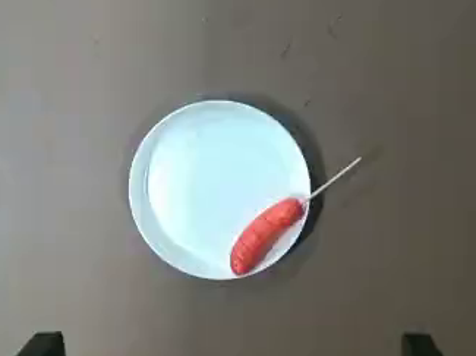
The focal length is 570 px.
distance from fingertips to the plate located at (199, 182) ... 0.436 meters
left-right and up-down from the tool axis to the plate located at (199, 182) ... 0.064 meters left; 0.039 meters down
